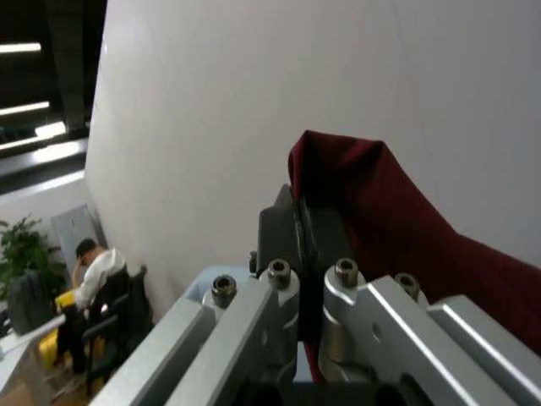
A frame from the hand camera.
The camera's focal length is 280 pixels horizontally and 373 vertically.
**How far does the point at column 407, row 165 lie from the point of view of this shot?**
521 mm

